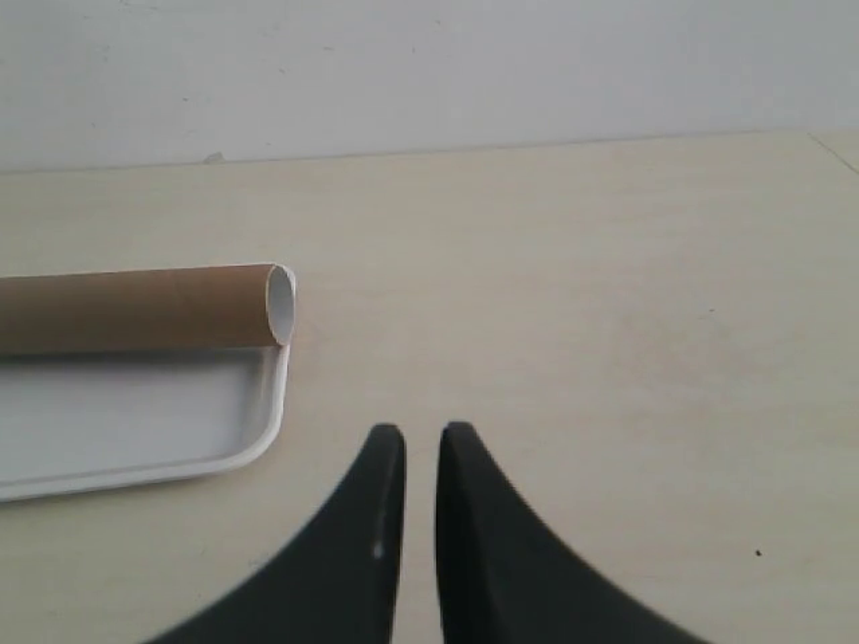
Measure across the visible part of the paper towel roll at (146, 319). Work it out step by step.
Actual size: about 4.5 cm
Edge pixels: (145, 271), (148, 349)
Size in pixels = sqrt((148 - 145)^2 + (349 - 271)^2) = 78 px
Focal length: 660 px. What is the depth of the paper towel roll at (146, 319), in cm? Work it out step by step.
Distance from the camera = focal length * actual size / size in pixels = 660 * 4.5 / 78 = 38.1 cm
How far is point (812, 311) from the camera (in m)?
0.398
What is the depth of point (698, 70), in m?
0.597
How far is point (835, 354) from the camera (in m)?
0.367
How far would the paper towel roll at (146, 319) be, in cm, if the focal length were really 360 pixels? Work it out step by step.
Distance from the camera = focal length * actual size / size in pixels = 360 * 4.5 / 78 = 20.8 cm
